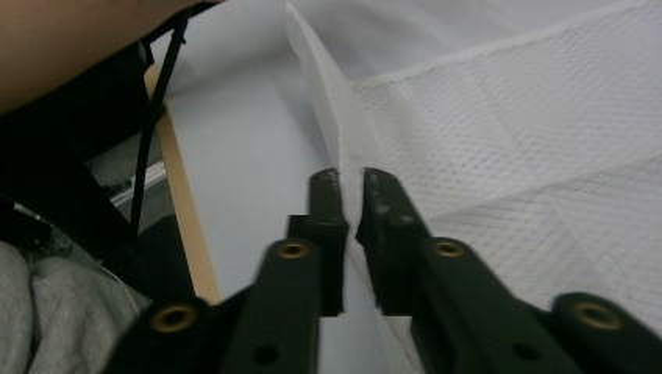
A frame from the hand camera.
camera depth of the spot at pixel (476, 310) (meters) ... 0.053
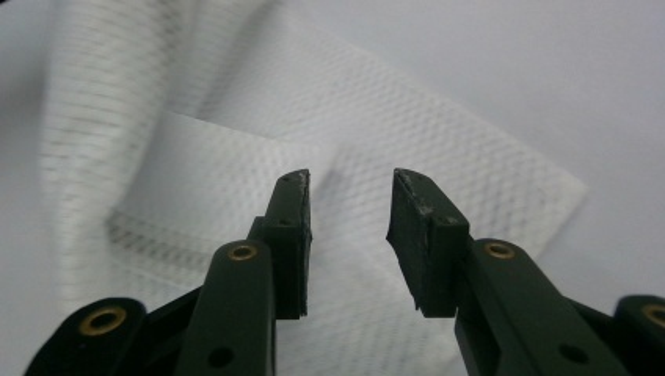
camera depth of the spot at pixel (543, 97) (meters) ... 0.189
